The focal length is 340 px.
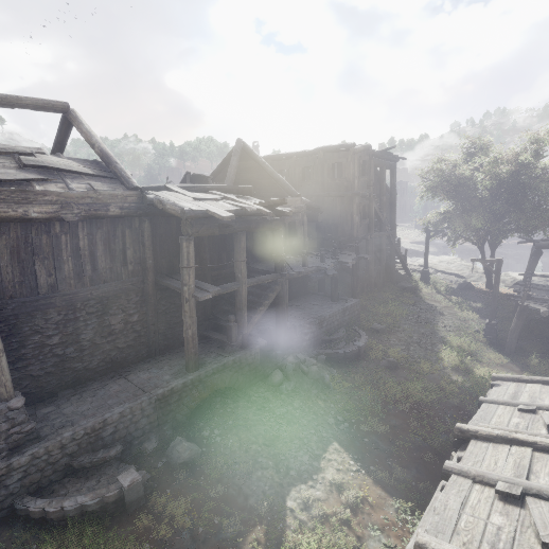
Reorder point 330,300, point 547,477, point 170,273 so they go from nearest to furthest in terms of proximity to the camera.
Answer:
1. point 547,477
2. point 170,273
3. point 330,300

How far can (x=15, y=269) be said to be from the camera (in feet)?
30.0

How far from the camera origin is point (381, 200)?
2493cm

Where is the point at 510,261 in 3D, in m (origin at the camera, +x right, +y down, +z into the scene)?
(38.06, -2.11, 54.08)

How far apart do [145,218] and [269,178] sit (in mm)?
9471

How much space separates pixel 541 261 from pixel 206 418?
6198 cm

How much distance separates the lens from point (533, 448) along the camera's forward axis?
25.5 feet

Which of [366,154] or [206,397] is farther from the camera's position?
[366,154]

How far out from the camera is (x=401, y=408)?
12482 mm

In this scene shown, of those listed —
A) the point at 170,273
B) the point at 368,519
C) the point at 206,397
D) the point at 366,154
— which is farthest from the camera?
the point at 366,154

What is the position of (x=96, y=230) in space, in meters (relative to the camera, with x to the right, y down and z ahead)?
(-5.49, -1.35, 10.64)

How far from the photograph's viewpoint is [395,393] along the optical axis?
13078 mm

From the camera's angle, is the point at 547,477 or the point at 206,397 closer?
the point at 547,477

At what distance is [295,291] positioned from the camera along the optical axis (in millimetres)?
19225

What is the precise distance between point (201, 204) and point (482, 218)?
1031 inches

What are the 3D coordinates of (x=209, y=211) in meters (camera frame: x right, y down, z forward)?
(-2.01, -1.94, 10.59)

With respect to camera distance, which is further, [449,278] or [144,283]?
[449,278]

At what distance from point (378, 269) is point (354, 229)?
192 inches

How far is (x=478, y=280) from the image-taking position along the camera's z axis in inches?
1366

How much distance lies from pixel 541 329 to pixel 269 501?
20.5 metres

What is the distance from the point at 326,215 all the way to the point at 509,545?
63.5 ft

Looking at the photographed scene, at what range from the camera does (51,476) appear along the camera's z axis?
7.98 meters

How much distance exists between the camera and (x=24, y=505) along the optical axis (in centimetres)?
732
